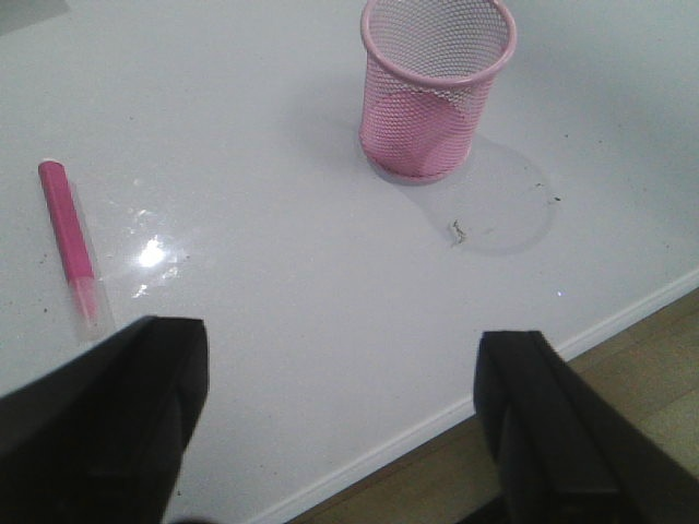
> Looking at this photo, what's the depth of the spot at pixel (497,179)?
0.376 m
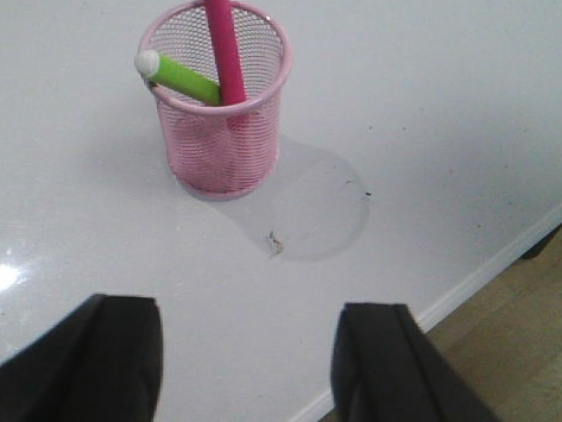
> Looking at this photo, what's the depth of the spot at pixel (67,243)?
0.382 m
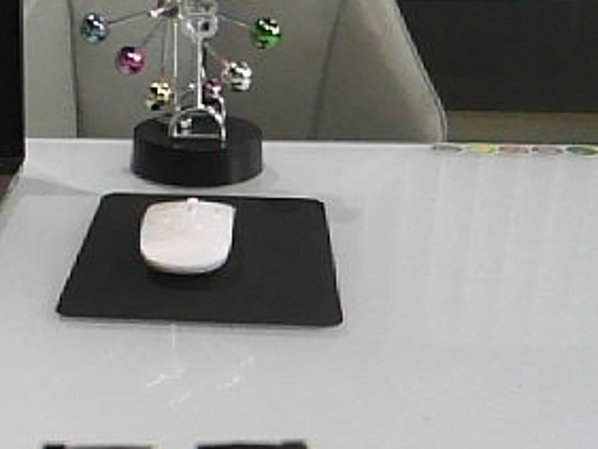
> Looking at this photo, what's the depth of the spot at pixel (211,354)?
0.544 m
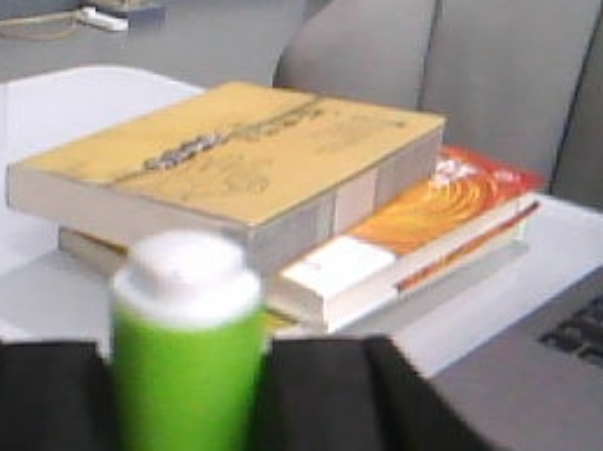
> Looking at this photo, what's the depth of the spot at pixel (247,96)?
0.677 m
